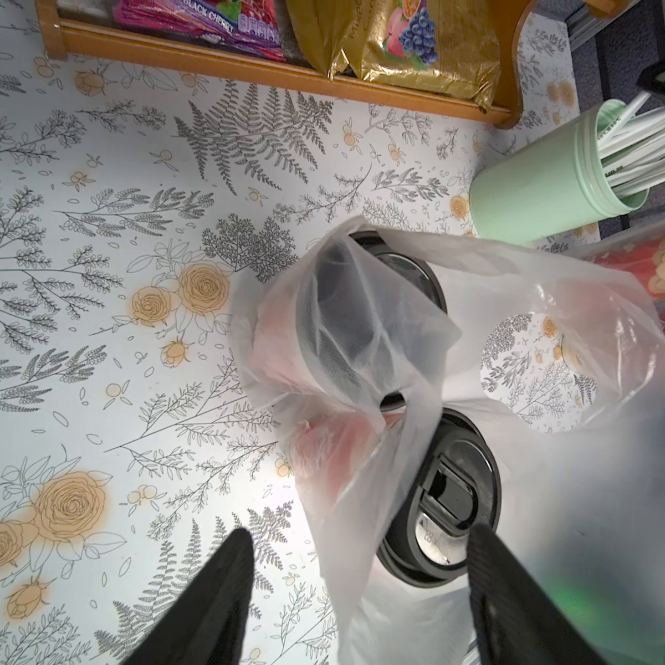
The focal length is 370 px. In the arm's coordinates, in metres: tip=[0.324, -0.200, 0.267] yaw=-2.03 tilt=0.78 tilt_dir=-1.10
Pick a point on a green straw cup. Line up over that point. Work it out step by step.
Green straw cup: at (544, 192)
Going straight down, the gripper lands at: (201, 433)
Error right in the image ≈ 0.308 m
Error up in the image ≈ 0.223 m
Image right, in the arm's axes = (cos(yaw), sin(yaw)) = (cos(-2.03), sin(-2.03)) = (-0.443, -0.896)
Image up, in the arm's axes = (-sin(yaw), cos(yaw)) = (0.896, -0.443)
Move = error right × image right + error up × image up = 0.308 × (-0.443, -0.896) + 0.223 × (0.896, -0.443) = (0.063, -0.375) m
Goal = tip + move = (0.324, -0.200) + (0.063, -0.375) = (0.387, -0.575) m
Length of the move = √(0.063² + (-0.375)²) = 0.380 m
Lined up to begin with (within 0.02 m)? 0.380 ≥ 0.02, so no
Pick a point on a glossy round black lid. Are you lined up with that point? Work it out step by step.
Glossy round black lid: at (455, 495)
Going straight down, the gripper lands at: (201, 433)
Error right in the image ≈ 0.097 m
Error up in the image ≈ -0.017 m
Image right, in the arm's axes = (cos(yaw), sin(yaw)) = (cos(-2.03), sin(-2.03)) = (-0.443, -0.896)
Image up, in the arm's axes = (-sin(yaw), cos(yaw)) = (0.896, -0.443)
Move = error right × image right + error up × image up = 0.097 × (-0.443, -0.896) + (-0.017) × (0.896, -0.443) = (-0.058, -0.079) m
Goal = tip + move = (0.324, -0.200) + (-0.058, -0.079) = (0.266, -0.279) m
Length of the move = √((-0.058)² + (-0.079)²) = 0.098 m
Lined up (within 0.02 m)? 0.098 ≥ 0.02, so no
